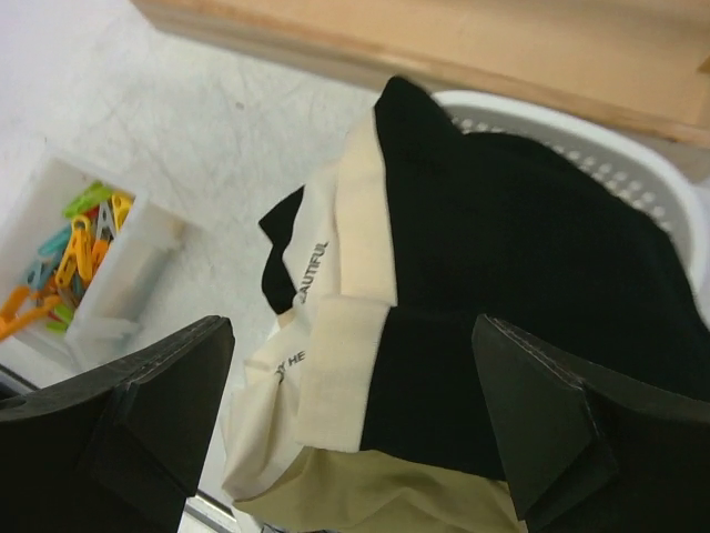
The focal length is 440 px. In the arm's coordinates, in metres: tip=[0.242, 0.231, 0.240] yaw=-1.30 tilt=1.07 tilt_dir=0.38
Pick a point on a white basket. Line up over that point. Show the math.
White basket: at (621, 157)
Going straight down, the gripper lands at: (373, 329)
Gap right in the image ≈ 0.160 m
Gap up in the image ≈ 0.119 m
Image right, in the arm's axes = (cos(yaw), sin(yaw)) = (cos(-1.30), sin(-1.30)) = (0.267, -0.964)
Image up, in the arm's axes = (-sin(yaw), cos(yaw)) = (0.964, 0.267)
Move = gap right · image right + gap up · image up = 0.160 · (0.267, -0.964) + 0.119 · (0.964, 0.267) = (0.157, -0.122) m
New position = tip + move = (0.242, 0.231) + (0.157, -0.122) = (0.399, 0.109) m
Length of the move = √(0.157² + (-0.122)²) = 0.199 m
Already lined up (within 0.02 m)? 0.199 ≥ 0.02, so no
